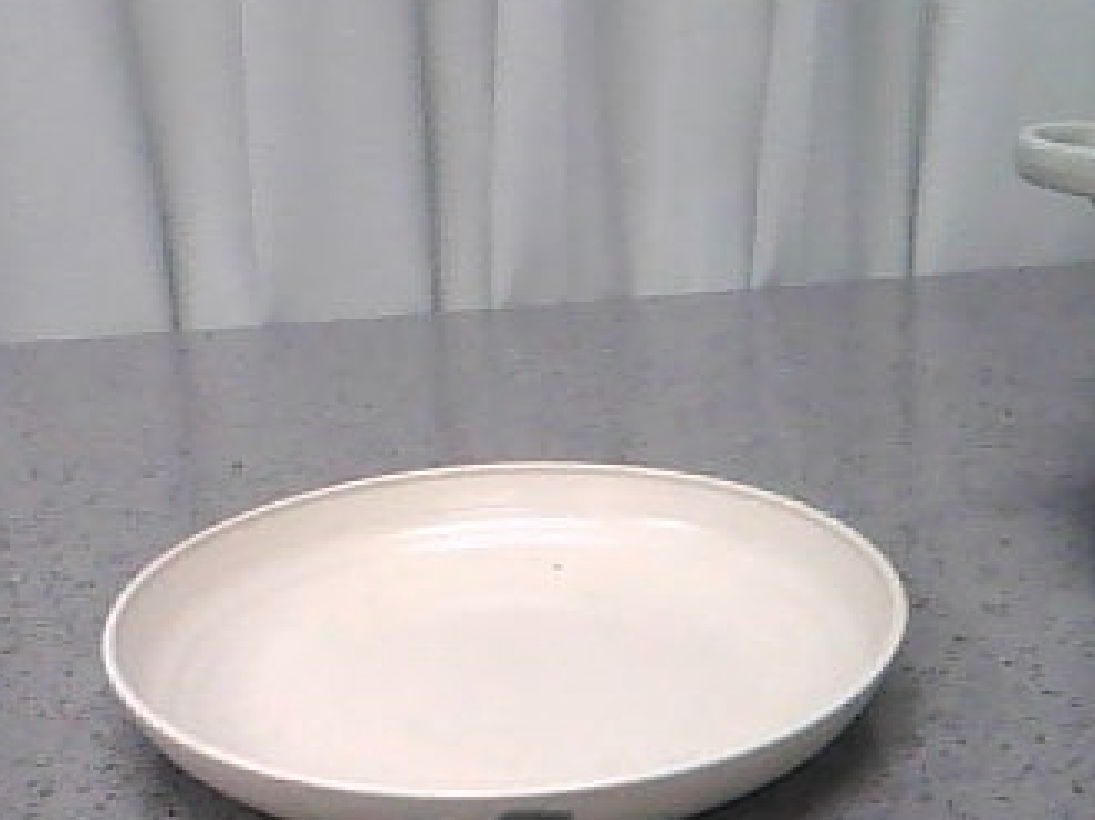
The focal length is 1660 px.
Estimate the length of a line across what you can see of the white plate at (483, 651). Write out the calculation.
Real span: about 18.3 cm
Edges: (101, 657), (900, 645)
Span in pixels = sqrt((900 - 101)^2 + (657 - 645)^2) = 799 px
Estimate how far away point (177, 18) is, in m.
0.78
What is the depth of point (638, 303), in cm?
82.3
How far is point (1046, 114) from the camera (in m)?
0.81
